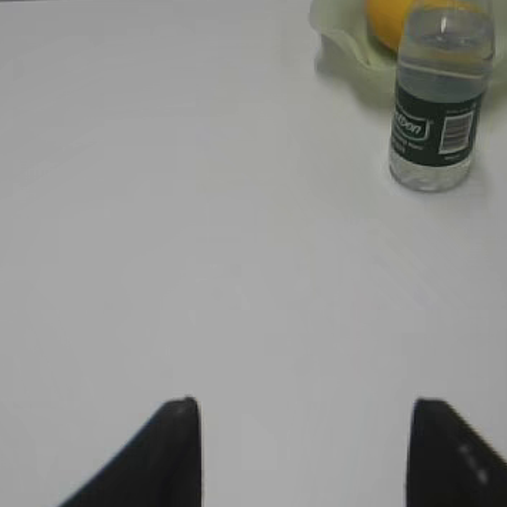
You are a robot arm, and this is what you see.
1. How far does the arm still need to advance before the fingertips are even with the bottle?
33.9 cm
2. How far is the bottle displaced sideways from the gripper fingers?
9.0 cm right
